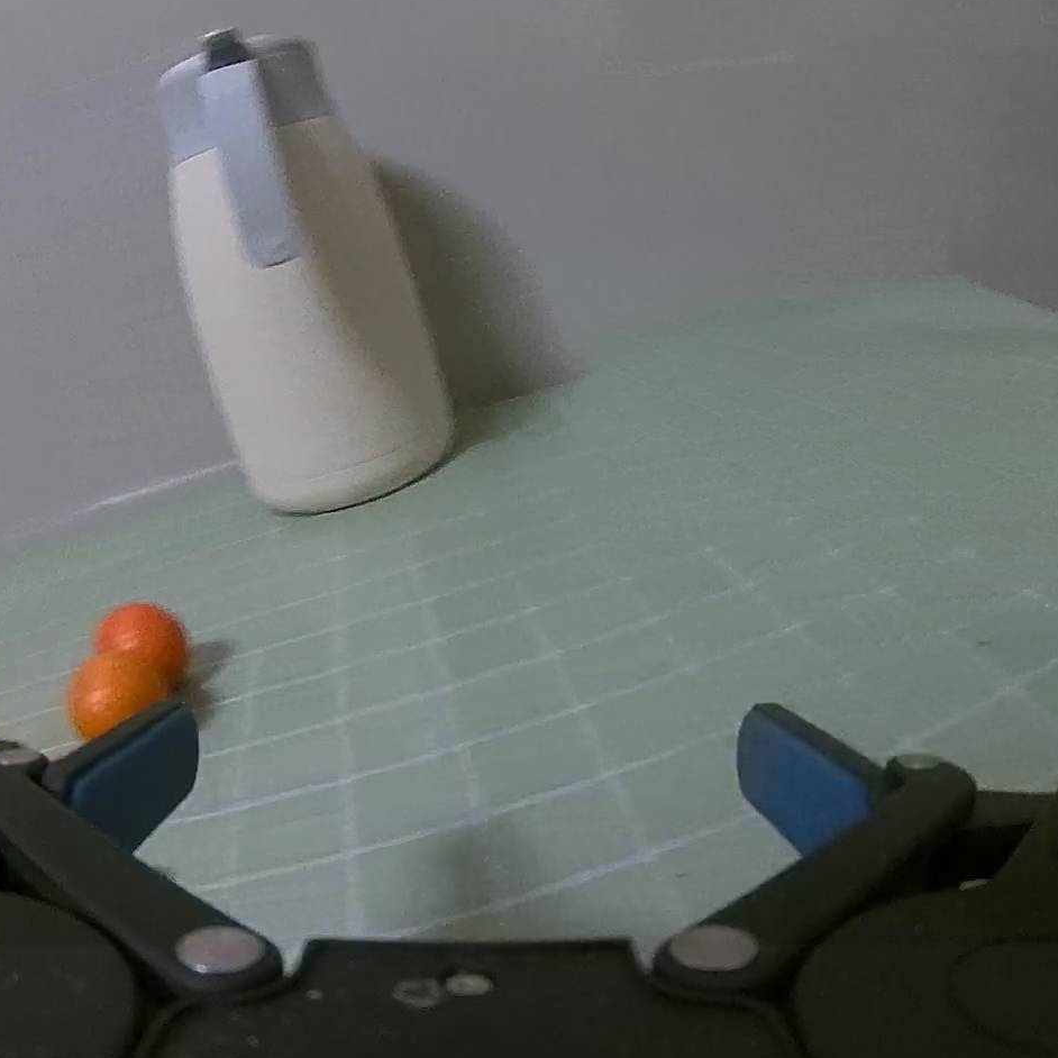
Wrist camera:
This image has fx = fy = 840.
Prompt: To crop the small orange fruit located at (x=112, y=684) out of the photo while keeping the jug, which edge should you trim from: bottom or top?
Response: Bottom.

Prompt: From the camera, which is not to the left of the other, the small orange fruit located at (x=112, y=684) or the jug?
Response: The jug.

Prompt: Starting at the camera, which would the arm touch after the shorter straight move, the jug or the small orange fruit located at (x=112, y=684)?
Response: The small orange fruit.

Prompt: Cutting the photo along a vertical line between the small orange fruit located at (x=112, y=684) and the jug, which half, left or right, would the small orange fruit located at (x=112, y=684) end up in?
Response: Left.

Prompt: If this photo were flipped upside down, would the jug appear below the small orange fruit located at (x=112, y=684)?
Response: Yes.

